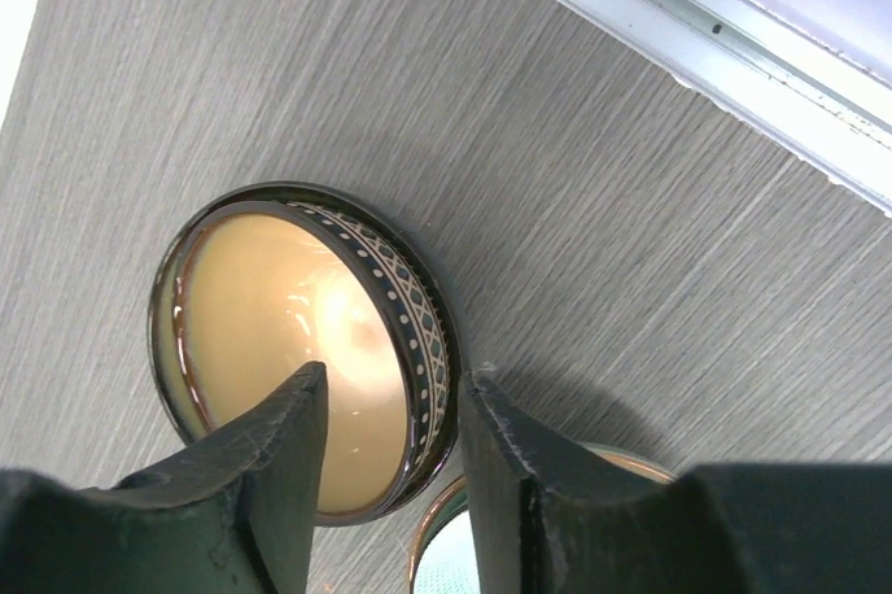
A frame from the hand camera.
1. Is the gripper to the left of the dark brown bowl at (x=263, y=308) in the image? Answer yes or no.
no
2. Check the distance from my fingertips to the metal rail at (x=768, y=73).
about 166 mm
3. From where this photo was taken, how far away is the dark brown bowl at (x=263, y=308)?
about 210 mm
